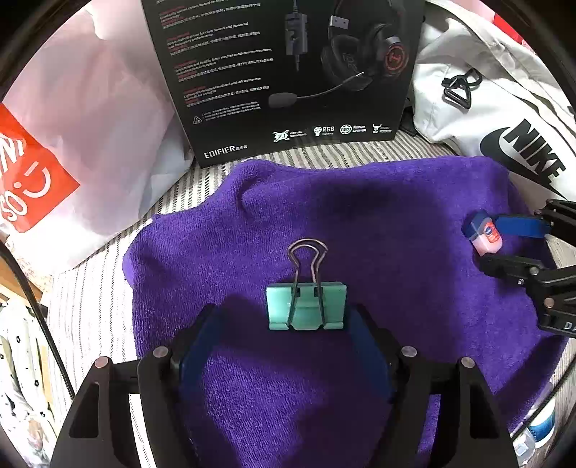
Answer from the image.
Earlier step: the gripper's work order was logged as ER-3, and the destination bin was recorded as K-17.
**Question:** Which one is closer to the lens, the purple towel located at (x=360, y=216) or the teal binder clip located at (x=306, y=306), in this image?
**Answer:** teal binder clip

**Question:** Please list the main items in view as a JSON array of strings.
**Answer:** ["purple towel", "teal binder clip", "black headset box", "white bag with a black logo", "pale plastic bag with an orange label", "striped cloth", "black gripper jaws"]

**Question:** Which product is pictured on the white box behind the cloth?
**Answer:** The box is black rather than white, and it pictures a headset.

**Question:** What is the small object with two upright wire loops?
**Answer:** A binder clip

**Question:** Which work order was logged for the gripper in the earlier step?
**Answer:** ER-3

